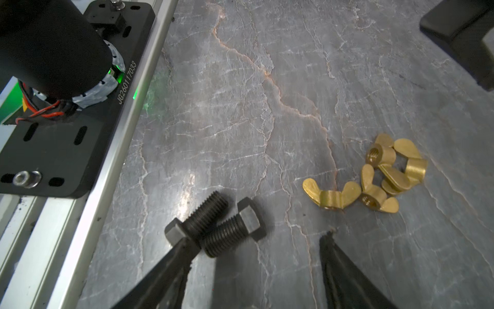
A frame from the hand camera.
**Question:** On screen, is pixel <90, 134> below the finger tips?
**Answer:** no

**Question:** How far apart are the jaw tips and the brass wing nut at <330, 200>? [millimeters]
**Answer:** roughly 65 millimeters

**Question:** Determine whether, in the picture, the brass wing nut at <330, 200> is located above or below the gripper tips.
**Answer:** above

